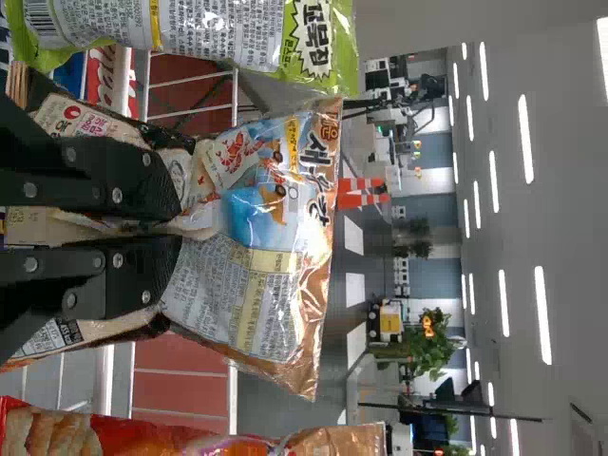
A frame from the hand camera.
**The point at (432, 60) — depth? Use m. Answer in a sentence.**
Measured from the camera, the point at (432, 60) is 6.50m away.

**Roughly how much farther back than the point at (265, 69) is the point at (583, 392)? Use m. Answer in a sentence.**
The range offset of the point at (583, 392) beyond the point at (265, 69) is 3.19m.

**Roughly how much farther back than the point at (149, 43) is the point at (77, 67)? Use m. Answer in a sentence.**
The front-to-back separation from the point at (149, 43) back to the point at (77, 67) is 0.05m.

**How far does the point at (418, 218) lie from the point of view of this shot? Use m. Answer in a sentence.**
The depth of the point at (418, 218) is 7.13m.

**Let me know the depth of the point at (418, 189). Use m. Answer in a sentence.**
From the viewpoint of this photo, the point at (418, 189) is 7.15m away.

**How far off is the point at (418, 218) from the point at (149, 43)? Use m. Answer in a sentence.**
A straight line from the point at (149, 43) to the point at (418, 218) would be 7.26m long.

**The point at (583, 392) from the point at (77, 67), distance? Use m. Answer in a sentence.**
Taking depth into account, the point at (583, 392) and the point at (77, 67) are 4.50m apart.

